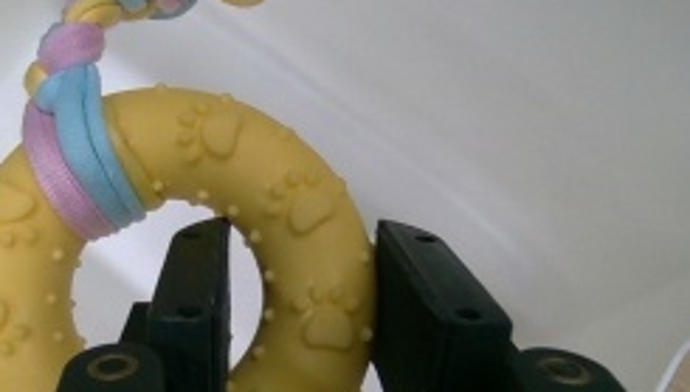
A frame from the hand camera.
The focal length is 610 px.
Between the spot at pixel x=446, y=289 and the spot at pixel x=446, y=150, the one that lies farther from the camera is the spot at pixel x=446, y=150.
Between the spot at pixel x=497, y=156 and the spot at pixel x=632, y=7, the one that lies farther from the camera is the spot at pixel x=497, y=156.
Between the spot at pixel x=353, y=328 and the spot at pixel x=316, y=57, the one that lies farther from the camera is the spot at pixel x=316, y=57.
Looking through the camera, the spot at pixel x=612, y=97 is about 194mm away.
